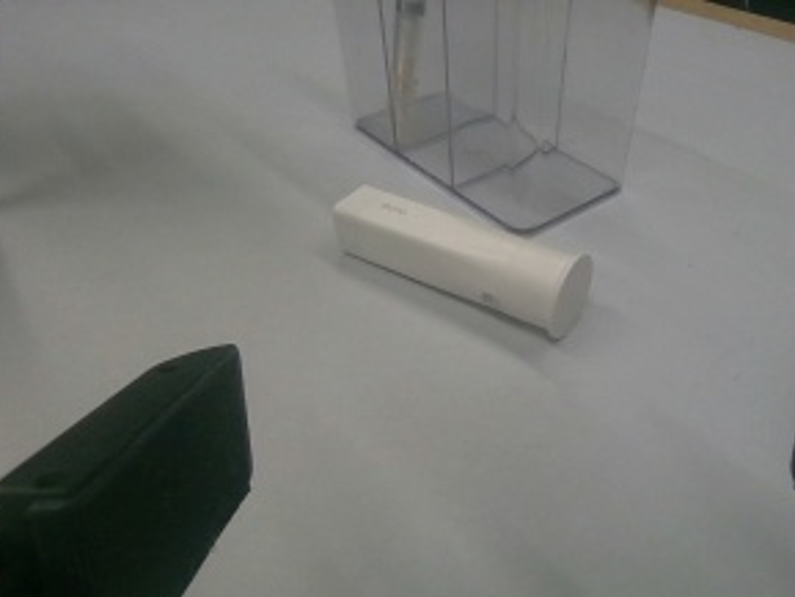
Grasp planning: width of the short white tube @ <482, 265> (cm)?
2.2 centimetres.
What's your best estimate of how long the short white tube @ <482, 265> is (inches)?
3.5 inches.
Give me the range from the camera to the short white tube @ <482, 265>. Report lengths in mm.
180 millimetres.
